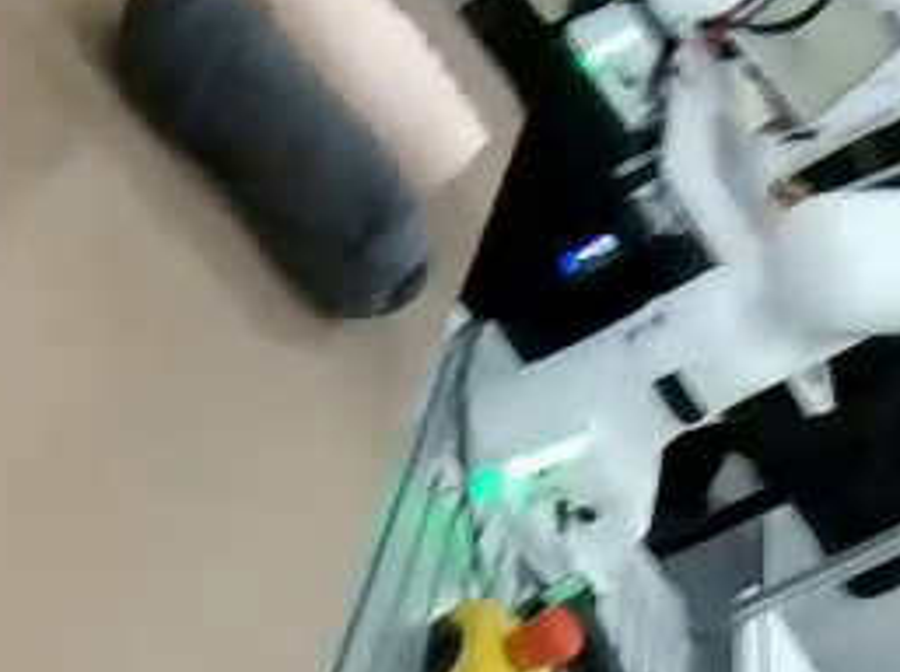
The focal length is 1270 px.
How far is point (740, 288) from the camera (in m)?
0.99
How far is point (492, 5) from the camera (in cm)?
201.7
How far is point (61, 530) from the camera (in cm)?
45.2
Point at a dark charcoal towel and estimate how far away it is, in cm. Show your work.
Position in the image: (218, 78)
Endpoints: (221, 188), (332, 91)
Span in the image = sqrt((332 - 221)^2 + (188 - 91)^2) = 147 px
Real span ≈ 7.5 cm
Depth = focal length * real span / span in the image = 1270 * 7.5 / 147 = 64.8 cm
